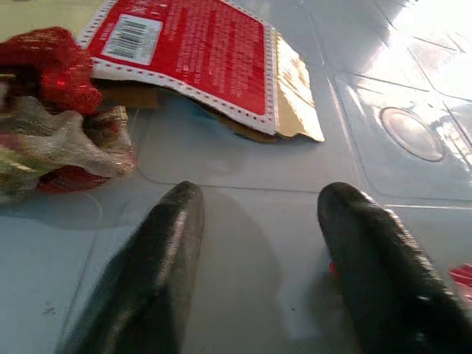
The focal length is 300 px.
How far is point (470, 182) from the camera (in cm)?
17.6
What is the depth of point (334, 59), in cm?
21.6
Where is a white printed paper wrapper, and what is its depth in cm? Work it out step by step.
Pixel: (205, 49)
Edge pixels: (95, 17), (309, 88)
Apparent span = √((309 - 95)² + (88 - 17)²) = 225 px
True span ≈ 11.3 cm
Depth = focal length × true span / apparent span = 300 × 11.3 / 225 = 15.1 cm
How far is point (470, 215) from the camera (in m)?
0.156
